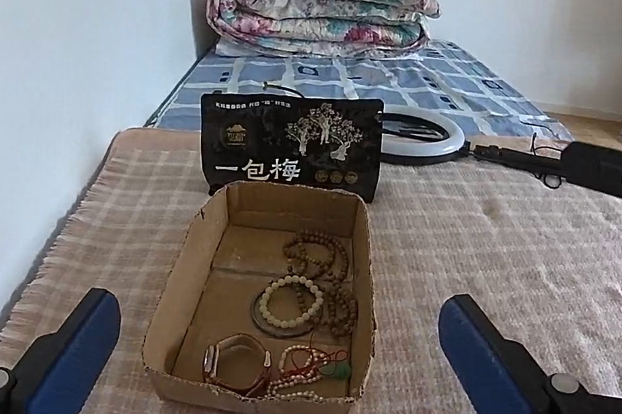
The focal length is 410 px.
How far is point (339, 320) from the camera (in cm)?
36.5
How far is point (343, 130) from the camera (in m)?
0.51
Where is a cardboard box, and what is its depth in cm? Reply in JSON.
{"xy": [231, 255], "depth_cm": 44.4}
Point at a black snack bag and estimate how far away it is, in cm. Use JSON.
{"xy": [279, 138], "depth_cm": 51.9}
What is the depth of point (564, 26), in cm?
153.2
